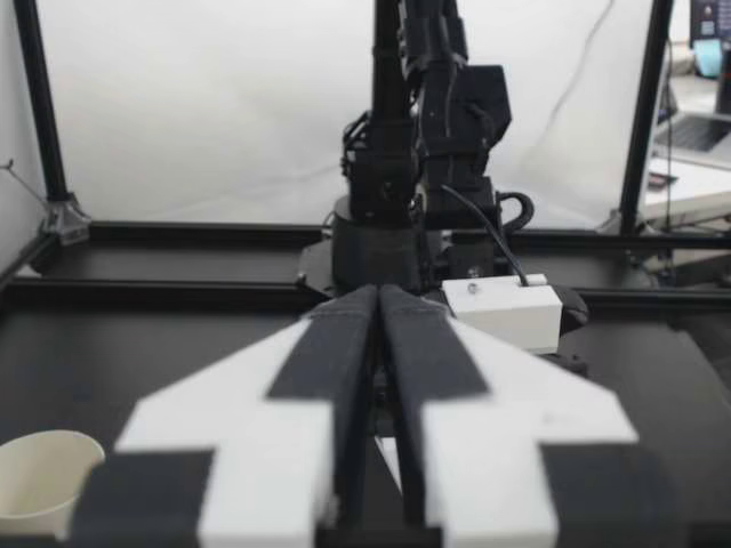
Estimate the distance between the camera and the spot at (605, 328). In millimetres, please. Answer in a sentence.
The z-distance from the camera to the spot at (605, 328) is 733mm.
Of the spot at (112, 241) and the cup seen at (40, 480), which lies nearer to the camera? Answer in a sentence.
When the spot at (112, 241) and the cup seen at (40, 480) are compared by distance to the camera, the closer is the cup seen at (40, 480).
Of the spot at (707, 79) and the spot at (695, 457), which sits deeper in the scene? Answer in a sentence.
From the camera's viewpoint, the farther of the spot at (707, 79) and the spot at (695, 457) is the spot at (707, 79).
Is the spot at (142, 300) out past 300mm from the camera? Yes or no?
yes
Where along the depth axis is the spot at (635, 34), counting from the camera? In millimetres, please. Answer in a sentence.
Relative to the camera, the spot at (635, 34) sits at a depth of 875mm.
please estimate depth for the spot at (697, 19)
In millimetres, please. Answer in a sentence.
The distance between the lens and the spot at (697, 19) is 1697mm.
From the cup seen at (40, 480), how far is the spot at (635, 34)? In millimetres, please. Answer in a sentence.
The estimated distance from the spot at (635, 34) to the cup seen at (40, 480) is 783mm.
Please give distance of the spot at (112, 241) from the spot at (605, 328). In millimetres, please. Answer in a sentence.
Measured point to point, the spot at (112, 241) and the spot at (605, 328) are 587mm apart.
